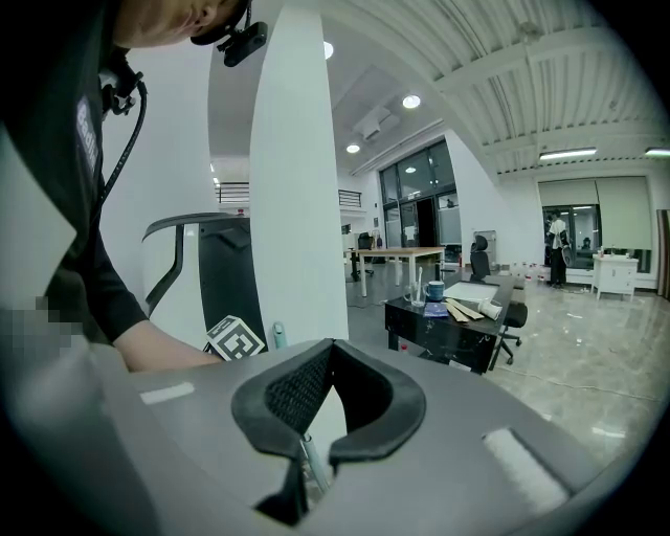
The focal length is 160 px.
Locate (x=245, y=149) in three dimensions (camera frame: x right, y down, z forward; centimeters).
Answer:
(-348.3, -428.1, 478.1)

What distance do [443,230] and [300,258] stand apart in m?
6.224

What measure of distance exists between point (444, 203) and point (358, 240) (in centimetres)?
365.9

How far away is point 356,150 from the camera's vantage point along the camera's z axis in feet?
19.059

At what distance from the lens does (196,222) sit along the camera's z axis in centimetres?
54.8

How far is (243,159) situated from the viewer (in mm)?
5075

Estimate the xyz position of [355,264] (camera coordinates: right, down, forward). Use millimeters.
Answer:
(495, 80, 4175)

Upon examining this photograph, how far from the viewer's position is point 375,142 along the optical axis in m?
5.513

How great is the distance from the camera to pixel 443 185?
4.679m

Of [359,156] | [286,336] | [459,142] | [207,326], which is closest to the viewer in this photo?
[286,336]

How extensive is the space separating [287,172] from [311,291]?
274 mm

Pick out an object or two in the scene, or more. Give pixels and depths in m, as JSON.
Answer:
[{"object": "black two-shelf bench", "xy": [434, 334], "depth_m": 0.530}]

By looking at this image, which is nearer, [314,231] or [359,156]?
[314,231]

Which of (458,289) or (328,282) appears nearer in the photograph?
(328,282)

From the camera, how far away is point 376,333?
1504 mm

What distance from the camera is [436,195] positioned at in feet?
16.363

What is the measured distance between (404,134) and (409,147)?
54.2cm

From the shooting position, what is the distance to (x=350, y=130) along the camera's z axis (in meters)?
4.825
